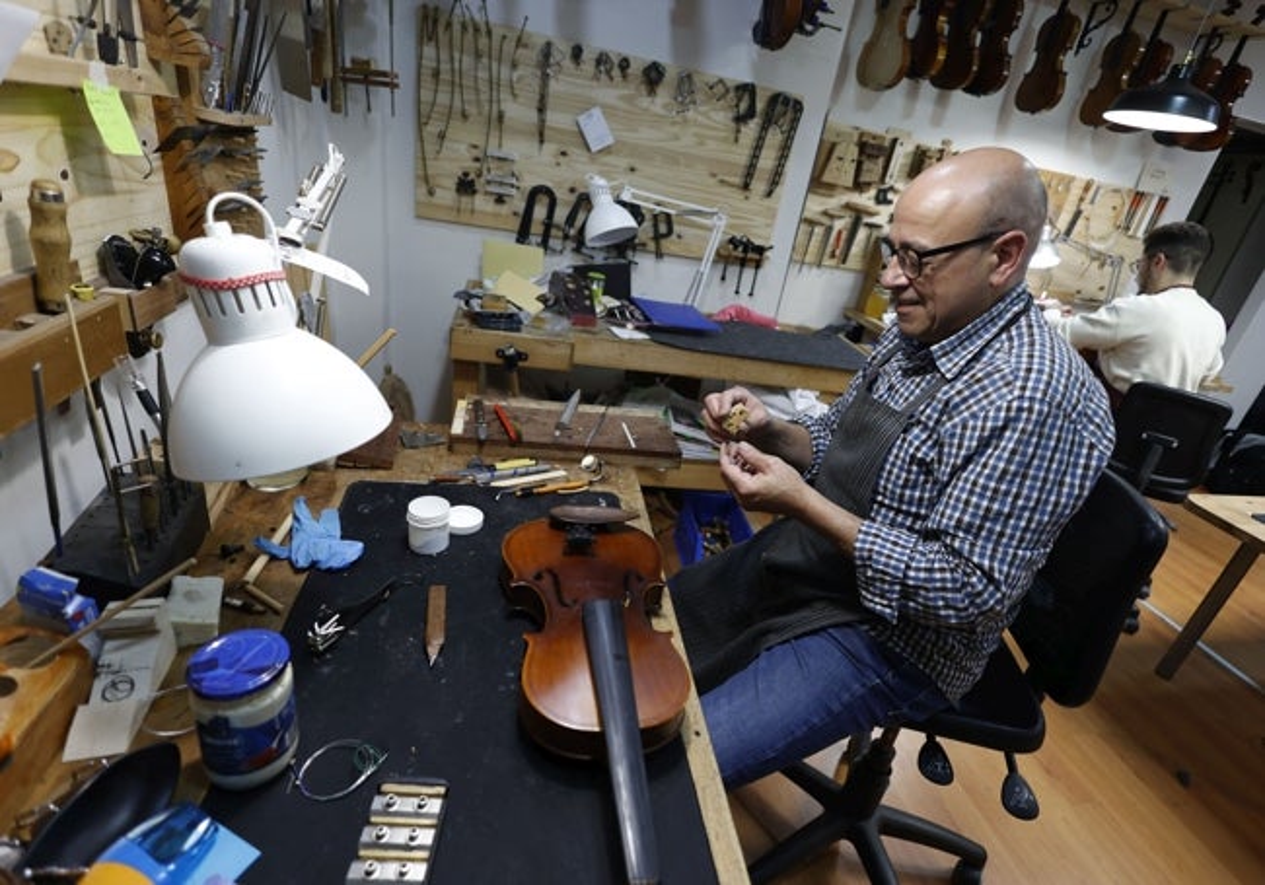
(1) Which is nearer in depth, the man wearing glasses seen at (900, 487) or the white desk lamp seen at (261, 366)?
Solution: the white desk lamp
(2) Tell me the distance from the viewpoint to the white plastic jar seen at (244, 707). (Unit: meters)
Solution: 0.617 m
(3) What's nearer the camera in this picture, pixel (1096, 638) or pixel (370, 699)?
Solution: pixel (370, 699)
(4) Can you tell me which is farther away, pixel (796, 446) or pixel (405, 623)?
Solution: pixel (796, 446)
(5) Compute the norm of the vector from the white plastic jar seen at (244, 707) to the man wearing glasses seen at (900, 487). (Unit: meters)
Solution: 0.804 m
